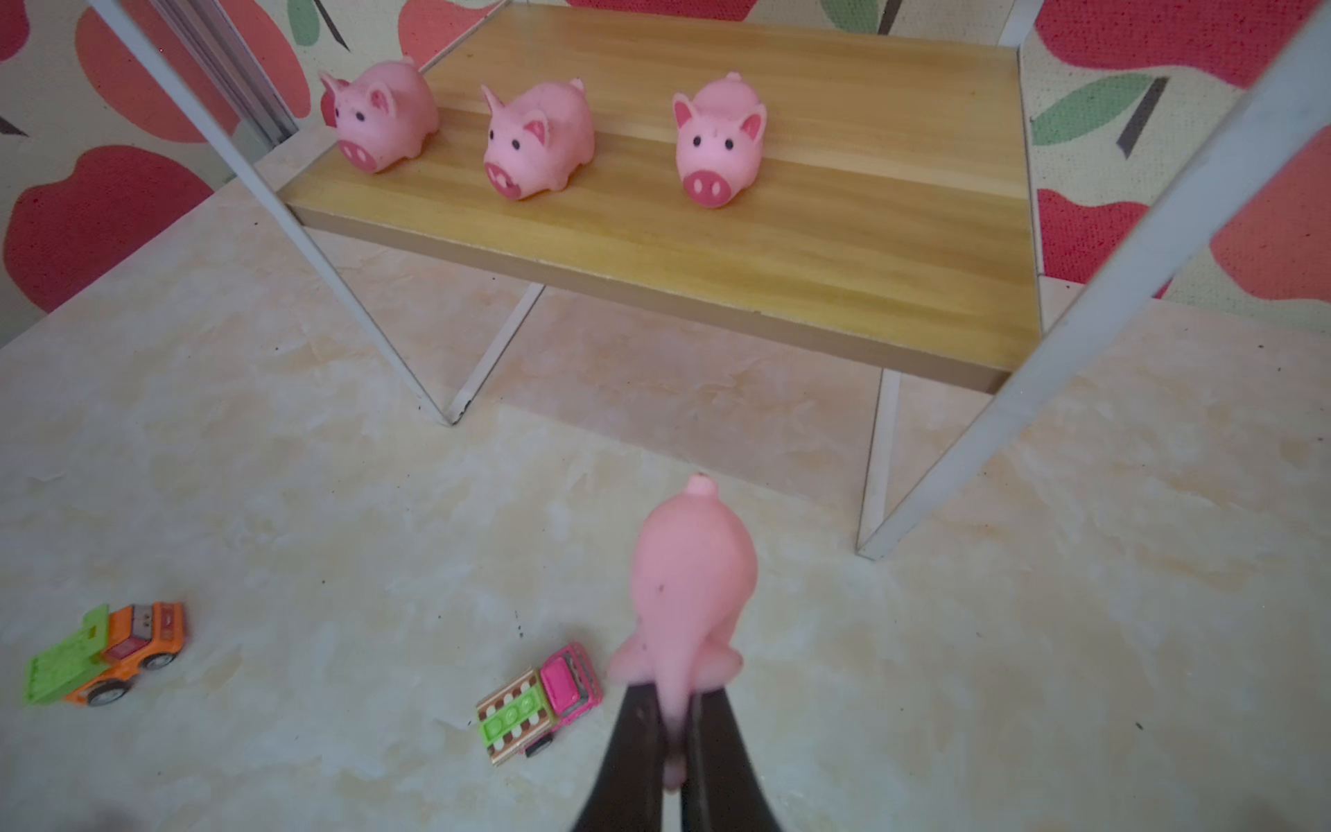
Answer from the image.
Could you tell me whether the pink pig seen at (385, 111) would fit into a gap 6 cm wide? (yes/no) yes
